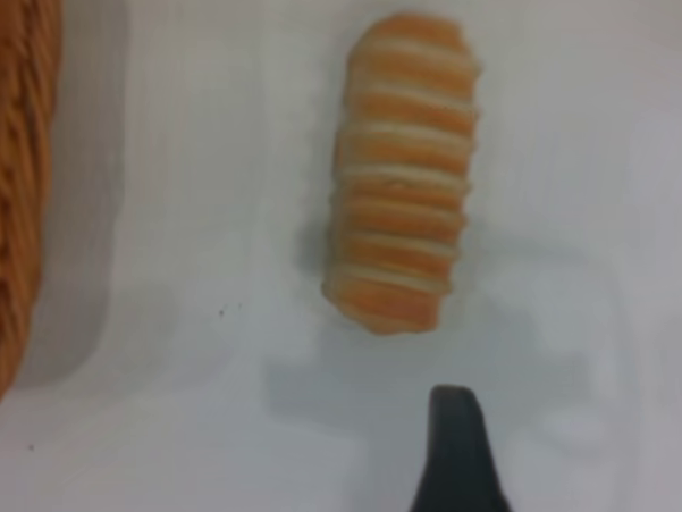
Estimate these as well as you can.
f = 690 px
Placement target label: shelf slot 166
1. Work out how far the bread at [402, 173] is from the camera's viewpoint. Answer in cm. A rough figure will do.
About 30 centimetres.
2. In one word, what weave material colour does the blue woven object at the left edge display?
Orange-brown
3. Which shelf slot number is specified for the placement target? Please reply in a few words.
Shelf slot 166
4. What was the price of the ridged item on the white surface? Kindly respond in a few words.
The photo cannot show that.
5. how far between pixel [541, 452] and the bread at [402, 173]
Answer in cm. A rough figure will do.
About 16 centimetres.
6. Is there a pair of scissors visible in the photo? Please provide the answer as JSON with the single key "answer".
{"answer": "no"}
